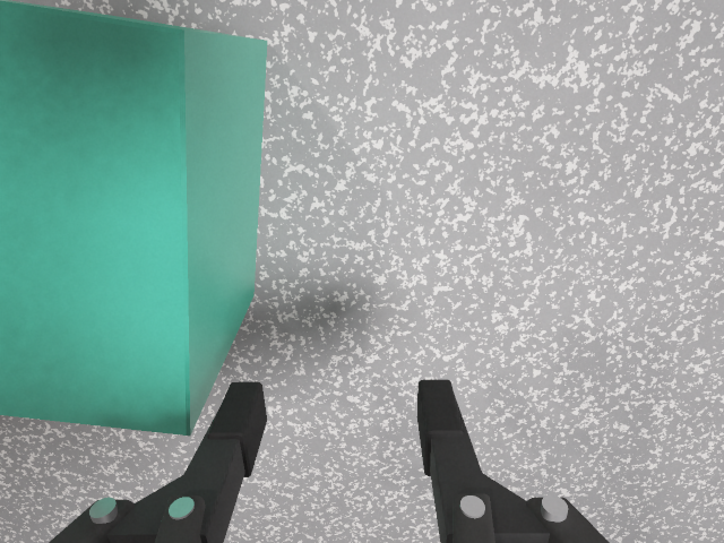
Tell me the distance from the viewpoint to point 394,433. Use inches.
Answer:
9.1
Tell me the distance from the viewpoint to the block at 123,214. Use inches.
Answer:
3.8
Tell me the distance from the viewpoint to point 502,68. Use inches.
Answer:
6.3
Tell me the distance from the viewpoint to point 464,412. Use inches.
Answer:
8.8
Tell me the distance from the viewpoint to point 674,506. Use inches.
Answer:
9.9
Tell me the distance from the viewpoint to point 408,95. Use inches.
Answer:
6.4
